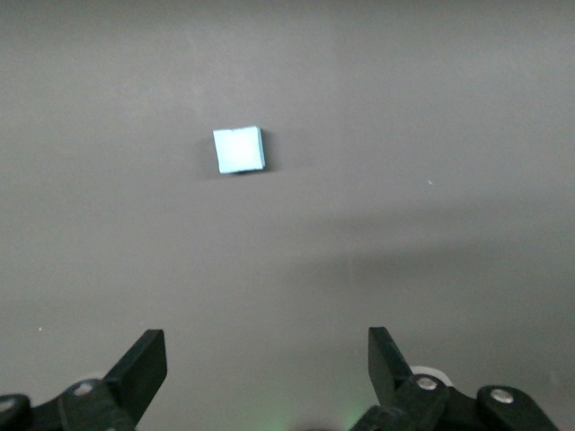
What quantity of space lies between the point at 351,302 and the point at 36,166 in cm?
56.0

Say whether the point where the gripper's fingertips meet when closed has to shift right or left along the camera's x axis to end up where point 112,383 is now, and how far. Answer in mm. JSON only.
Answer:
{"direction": "left", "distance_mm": 48}

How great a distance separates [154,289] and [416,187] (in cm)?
46.9

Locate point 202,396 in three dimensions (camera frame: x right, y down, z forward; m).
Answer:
(-0.163, 0.329, 0.643)

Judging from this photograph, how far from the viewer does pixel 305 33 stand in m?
0.50

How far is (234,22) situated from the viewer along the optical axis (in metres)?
0.50

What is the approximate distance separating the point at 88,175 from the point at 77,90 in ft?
0.42

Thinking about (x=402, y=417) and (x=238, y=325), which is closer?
(x=402, y=417)

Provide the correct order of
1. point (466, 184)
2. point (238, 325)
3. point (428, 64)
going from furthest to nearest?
1. point (238, 325)
2. point (466, 184)
3. point (428, 64)

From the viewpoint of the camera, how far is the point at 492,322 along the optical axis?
60.4 cm

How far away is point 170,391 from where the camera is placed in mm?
641

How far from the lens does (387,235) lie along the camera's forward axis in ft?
1.87

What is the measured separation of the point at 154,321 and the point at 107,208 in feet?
0.69

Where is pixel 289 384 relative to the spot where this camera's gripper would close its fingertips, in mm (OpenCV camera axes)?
(9, 241, 472)

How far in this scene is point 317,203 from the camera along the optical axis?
1.836 feet

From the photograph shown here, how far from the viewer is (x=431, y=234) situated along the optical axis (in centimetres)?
56.9

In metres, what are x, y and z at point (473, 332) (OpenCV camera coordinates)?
(0.322, 0.200, 0.608)

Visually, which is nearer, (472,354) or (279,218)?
(279,218)

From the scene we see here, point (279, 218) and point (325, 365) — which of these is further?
point (325, 365)

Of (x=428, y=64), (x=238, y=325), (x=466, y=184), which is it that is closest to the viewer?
(x=428, y=64)

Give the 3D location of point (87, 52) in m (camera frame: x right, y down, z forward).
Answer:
(-0.301, -0.248, 0.512)

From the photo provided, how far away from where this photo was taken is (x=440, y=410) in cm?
9.6

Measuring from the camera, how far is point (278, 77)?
0.52m

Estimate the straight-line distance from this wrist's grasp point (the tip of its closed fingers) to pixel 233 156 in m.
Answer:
0.37

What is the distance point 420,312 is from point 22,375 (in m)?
0.73

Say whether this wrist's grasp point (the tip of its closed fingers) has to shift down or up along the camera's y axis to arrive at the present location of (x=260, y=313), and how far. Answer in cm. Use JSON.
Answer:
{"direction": "down", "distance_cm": 10.2}

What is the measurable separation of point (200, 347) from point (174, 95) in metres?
0.43
